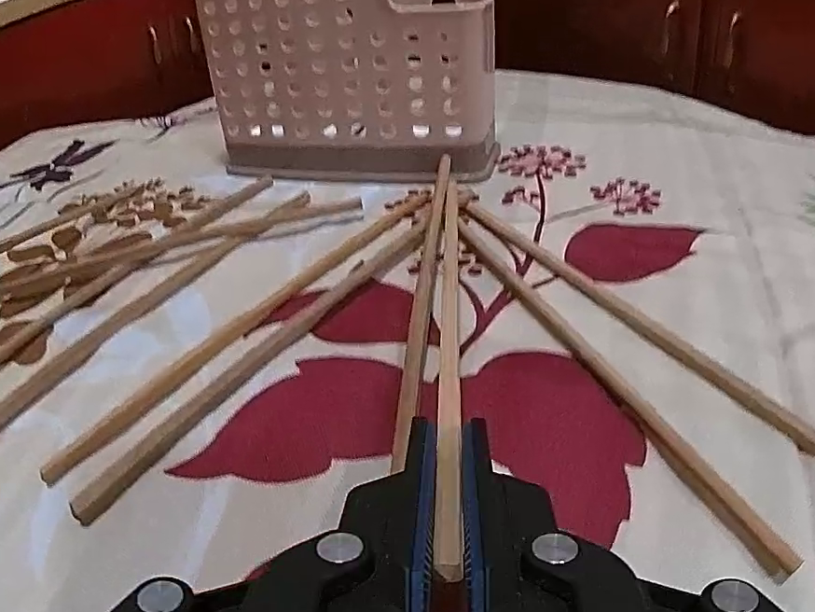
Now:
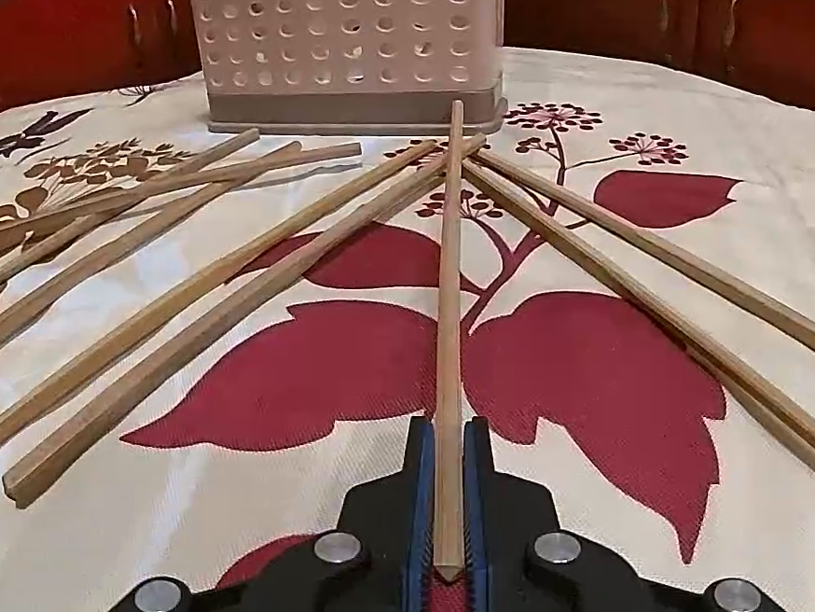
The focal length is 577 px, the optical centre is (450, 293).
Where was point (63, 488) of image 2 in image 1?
[118, 511]
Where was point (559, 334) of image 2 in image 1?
[516, 391]
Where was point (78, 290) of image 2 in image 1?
[118, 338]
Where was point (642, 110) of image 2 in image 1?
[627, 150]
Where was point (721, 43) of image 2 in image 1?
[721, 64]
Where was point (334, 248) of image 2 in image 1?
[336, 305]
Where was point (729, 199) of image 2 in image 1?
[691, 251]
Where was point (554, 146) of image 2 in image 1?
[537, 196]
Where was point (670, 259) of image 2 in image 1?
[624, 318]
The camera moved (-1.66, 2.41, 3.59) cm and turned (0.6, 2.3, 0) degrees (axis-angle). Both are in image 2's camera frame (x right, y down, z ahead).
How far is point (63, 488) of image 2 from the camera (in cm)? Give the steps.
In image 1: (118, 511)
Lens distortion: too large to triangulate
Estimated depth ≈ 11.8 cm
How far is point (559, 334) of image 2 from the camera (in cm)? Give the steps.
In image 1: (516, 391)
Lens distortion: small
Without the rotation = (516, 391) rotated by (-0.6, -2.3, 0) degrees = (493, 397)
Shift in x = 493 - 559 = -66 px
Pixels from centre = 493 - 450 = 43 px
Depth = (focal length * move right - pixels from centre * move ahead) / shift = (577 * (-1.66) - 43 * 3.59) / (-66) = (-957.82 - 154.37) / (-66) = -1112.19 / (-66) = 16.9 cm
